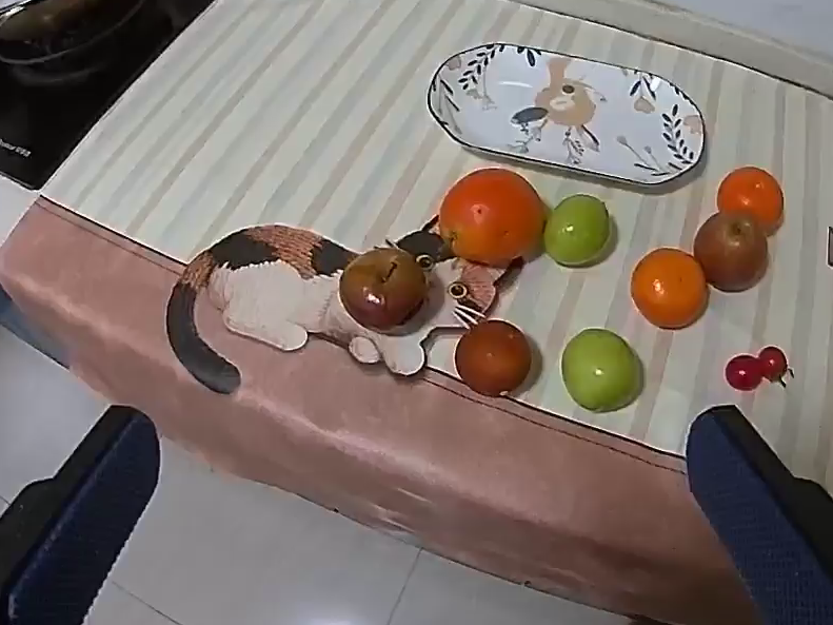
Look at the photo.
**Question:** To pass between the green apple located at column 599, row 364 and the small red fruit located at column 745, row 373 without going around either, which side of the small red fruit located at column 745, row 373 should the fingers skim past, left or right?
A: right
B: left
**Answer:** B: left

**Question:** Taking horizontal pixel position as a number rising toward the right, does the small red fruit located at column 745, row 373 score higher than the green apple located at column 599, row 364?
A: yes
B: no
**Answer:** A: yes

